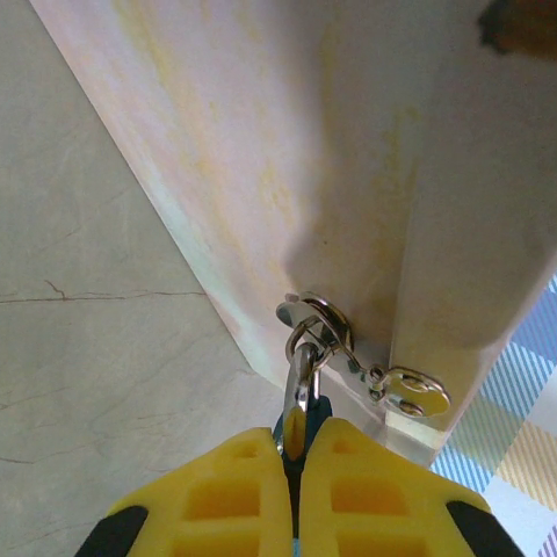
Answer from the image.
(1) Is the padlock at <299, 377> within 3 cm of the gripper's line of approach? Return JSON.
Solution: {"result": true}
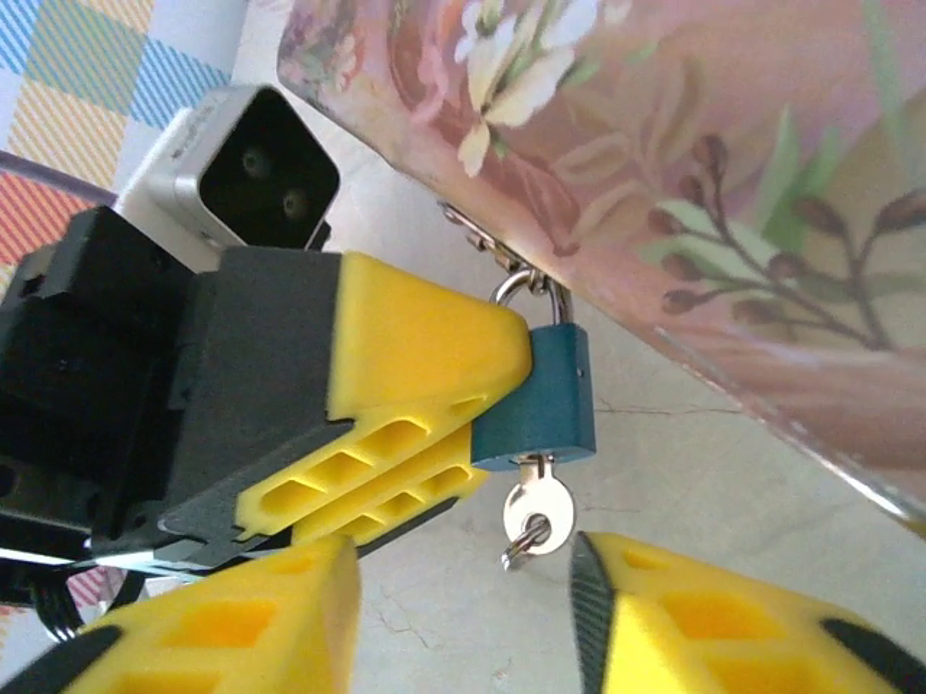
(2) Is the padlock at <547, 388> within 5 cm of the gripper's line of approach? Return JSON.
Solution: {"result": true}
